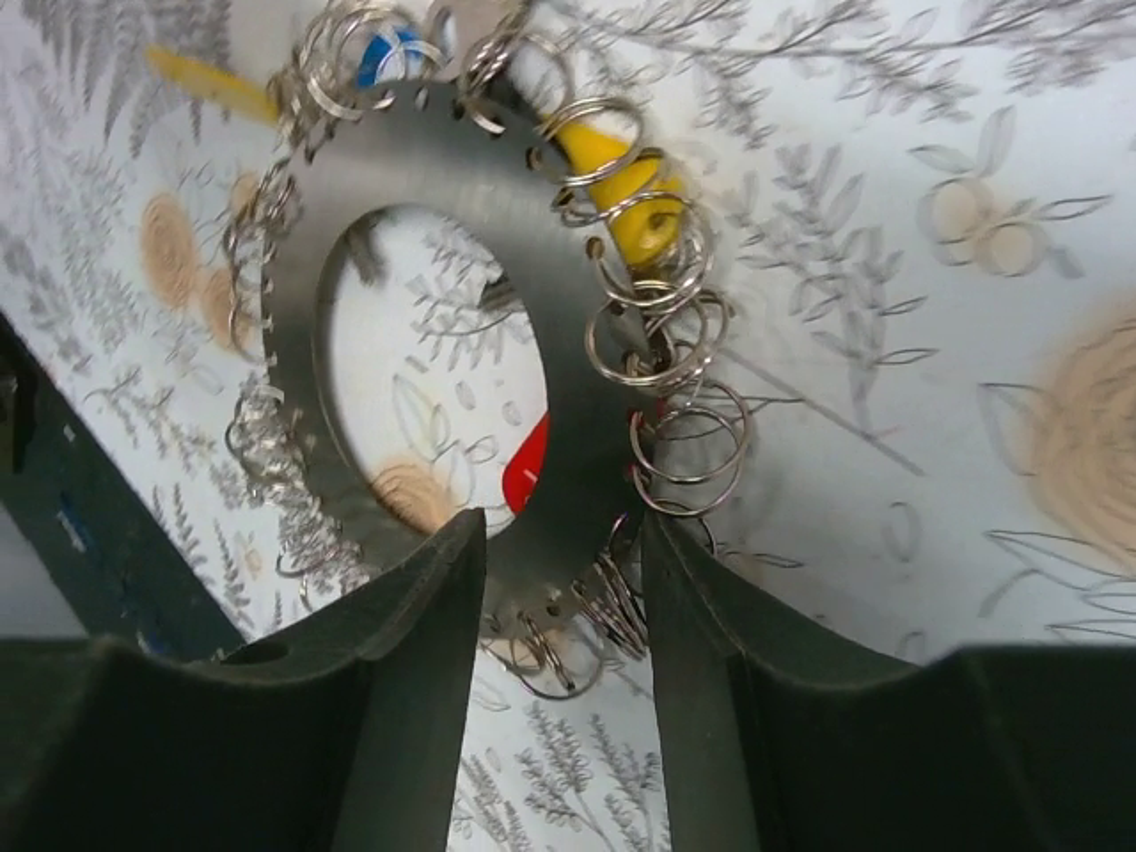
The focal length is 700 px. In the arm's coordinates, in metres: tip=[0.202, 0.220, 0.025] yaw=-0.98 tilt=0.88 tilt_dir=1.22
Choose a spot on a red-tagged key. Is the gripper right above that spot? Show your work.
Red-tagged key: at (522, 471)
Spot straight below the gripper: (582, 514)
Gap right in the picture ≈ -0.019 m
Gap up in the picture ≈ 0.006 m
Picture right, in the arm's axes = (cos(yaw), sin(yaw)) = (cos(-0.98), sin(-0.98)) = (0.557, -0.830)
Picture up, in the arm's axes = (-sin(yaw), cos(yaw)) = (0.830, 0.557)
Move = gap right × picture right + gap up × picture up = -0.019 × (0.557, -0.830) + 0.006 × (0.830, 0.557) = (-0.006, 0.019) m
New position = tip + move = (0.202, 0.220) + (-0.006, 0.019) = (0.196, 0.239) m
Distance to move = √((-0.006)² + 0.019²) = 0.01992 m
Lined up (within 0.02 m)? 0.01992 < 0.02, so yes
